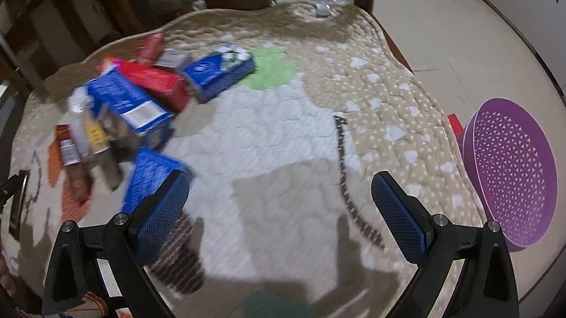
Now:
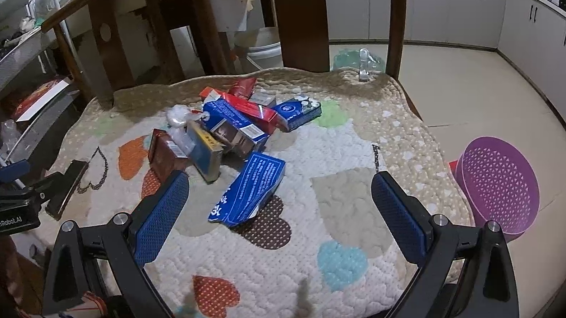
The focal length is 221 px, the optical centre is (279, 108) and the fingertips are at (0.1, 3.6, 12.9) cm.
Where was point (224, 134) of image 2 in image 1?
[111, 123]
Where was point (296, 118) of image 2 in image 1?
[215, 80]
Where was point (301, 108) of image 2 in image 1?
[222, 65]
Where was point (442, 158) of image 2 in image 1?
[449, 137]
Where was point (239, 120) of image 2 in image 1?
[129, 99]
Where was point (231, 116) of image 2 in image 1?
[118, 96]
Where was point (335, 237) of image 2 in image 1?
[270, 284]
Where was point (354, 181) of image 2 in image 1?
[303, 186]
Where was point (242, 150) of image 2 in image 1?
[133, 144]
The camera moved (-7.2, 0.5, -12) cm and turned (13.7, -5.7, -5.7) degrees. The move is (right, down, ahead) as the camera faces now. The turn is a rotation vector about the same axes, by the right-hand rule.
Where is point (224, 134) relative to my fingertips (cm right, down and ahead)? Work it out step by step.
In image 1: (111, 123)
Lens distortion: too large to triangulate
Depth ≈ 29.4 cm
Right of the camera ≈ -7.6 cm
Down from the camera ≈ 3.5 cm
From the fingertips = (right, down, depth) − fingertips = (-7.6, 3.5, 29.4) − (0.1, 3.6, 12.9) = (-7.7, -0.1, 16.5) cm
Between the fingers? no
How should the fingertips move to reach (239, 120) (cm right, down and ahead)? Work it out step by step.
In image 1: (129, 99)
Lens distortion: too large to triangulate
Depth ≈ 31.1 cm
Right of the camera ≈ -5.8 cm
Down from the camera ≈ 1.8 cm
From the fingertips = (right, down, depth) − fingertips = (-5.8, 1.8, 31.1) − (0.1, 3.6, 12.9) = (-5.9, -1.8, 18.2) cm
Between the fingers? no
